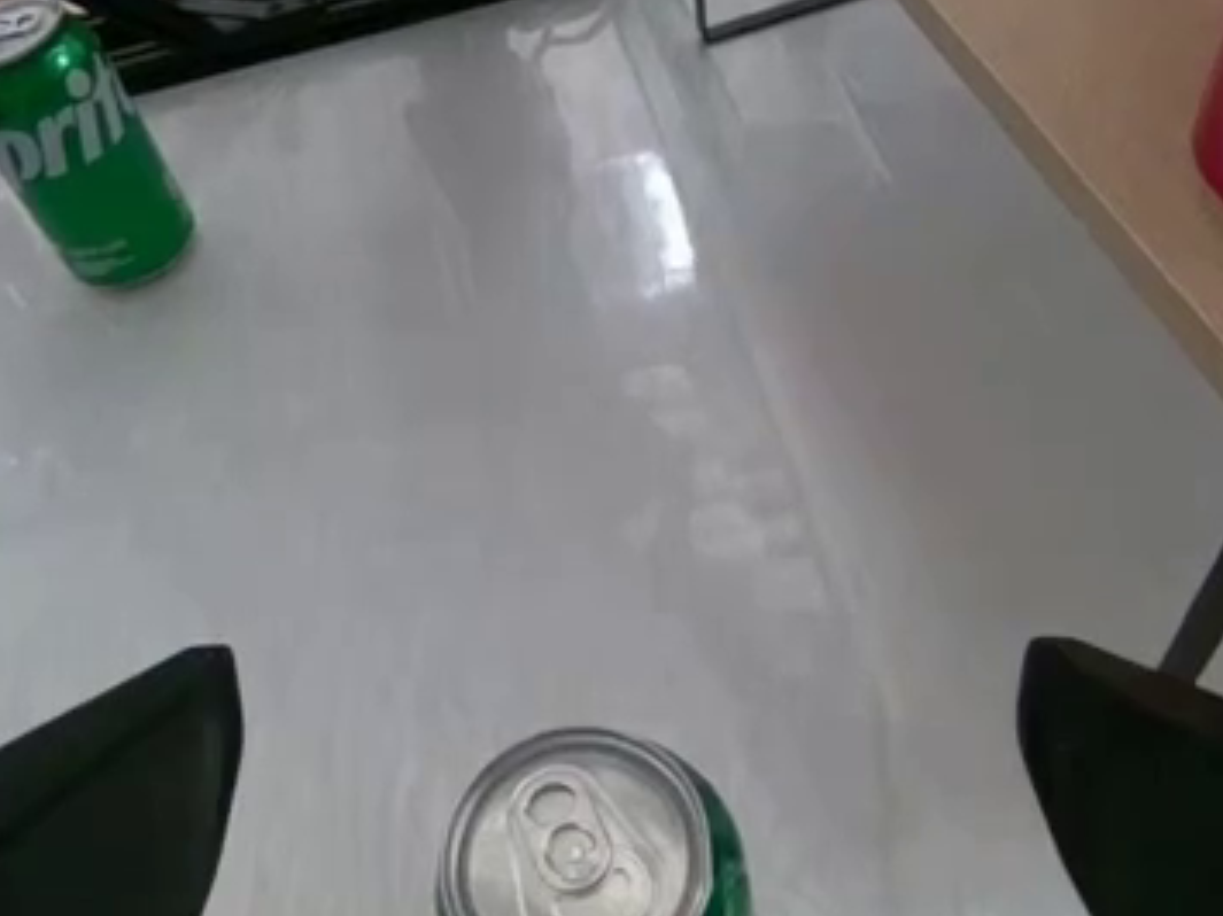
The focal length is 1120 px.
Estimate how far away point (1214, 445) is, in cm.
38.6
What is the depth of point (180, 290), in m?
0.540
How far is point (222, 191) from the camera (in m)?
0.583
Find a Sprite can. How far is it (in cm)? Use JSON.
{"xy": [590, 883], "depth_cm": 21.8}
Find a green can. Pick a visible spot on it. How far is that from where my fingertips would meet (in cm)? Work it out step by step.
Where the fingertips would meet: pixel (636, 714), depth ≈ 10.9 cm
Green can: pixel (39, 98), depth ≈ 46.0 cm
Forward = object depth - fingertip depth = 46.0 - 10.9 = 35.1 cm
Right of the fingertips ≈ -21.3 cm
Down from the fingertips ≈ -19.5 cm
Distance = √(forward² + right² + down²) = √(35.1² + (-21.3)² + (-19.5)²) = 45.5 cm
